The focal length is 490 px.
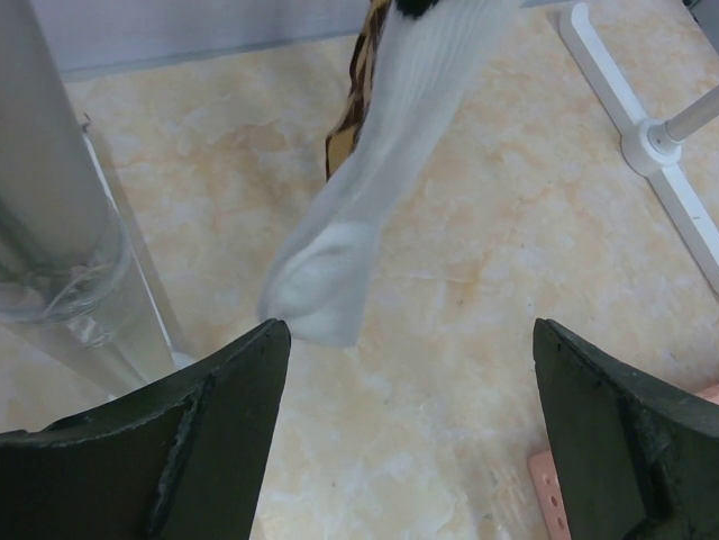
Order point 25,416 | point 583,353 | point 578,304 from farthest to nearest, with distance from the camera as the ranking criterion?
point 578,304 > point 25,416 > point 583,353

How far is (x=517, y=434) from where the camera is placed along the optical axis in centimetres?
36.2

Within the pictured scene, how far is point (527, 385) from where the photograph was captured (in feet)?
1.240

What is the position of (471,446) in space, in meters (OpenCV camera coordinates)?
(0.083, 0.129, 0.350)

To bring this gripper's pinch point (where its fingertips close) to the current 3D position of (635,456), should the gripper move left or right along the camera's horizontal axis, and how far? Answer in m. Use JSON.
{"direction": "right", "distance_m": 0.031}

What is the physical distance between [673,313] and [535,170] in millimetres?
195

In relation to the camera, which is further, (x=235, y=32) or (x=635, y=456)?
(x=235, y=32)

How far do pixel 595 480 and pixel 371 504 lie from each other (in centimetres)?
25.5

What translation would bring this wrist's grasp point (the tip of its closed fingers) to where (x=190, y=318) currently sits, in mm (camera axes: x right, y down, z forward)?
(-126, 13, 183)

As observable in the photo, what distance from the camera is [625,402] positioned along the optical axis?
8.1cm

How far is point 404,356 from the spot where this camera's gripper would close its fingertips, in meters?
0.217

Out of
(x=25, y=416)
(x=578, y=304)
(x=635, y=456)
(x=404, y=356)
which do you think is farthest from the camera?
(x=578, y=304)

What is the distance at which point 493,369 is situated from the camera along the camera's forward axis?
375 mm

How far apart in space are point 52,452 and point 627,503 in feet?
0.282

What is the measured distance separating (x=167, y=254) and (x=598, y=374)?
1.004ft

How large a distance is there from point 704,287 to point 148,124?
534mm

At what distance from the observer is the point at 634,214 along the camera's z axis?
472 millimetres

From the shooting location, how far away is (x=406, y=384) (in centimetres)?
35.3

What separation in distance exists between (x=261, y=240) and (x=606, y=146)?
37.5cm

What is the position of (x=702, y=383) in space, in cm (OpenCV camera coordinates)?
(32.4, 10.7, 42.4)

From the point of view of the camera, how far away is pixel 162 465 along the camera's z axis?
79 mm

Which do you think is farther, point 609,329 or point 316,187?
point 609,329

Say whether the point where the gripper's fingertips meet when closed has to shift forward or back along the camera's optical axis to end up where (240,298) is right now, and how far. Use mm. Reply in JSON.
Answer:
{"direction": "forward", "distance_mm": 196}

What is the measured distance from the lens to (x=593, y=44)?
0.514m

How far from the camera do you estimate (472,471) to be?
1.129ft

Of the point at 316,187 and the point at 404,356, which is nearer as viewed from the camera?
the point at 404,356

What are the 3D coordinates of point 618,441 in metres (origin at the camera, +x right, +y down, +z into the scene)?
(0.047, 0.031, 0.084)
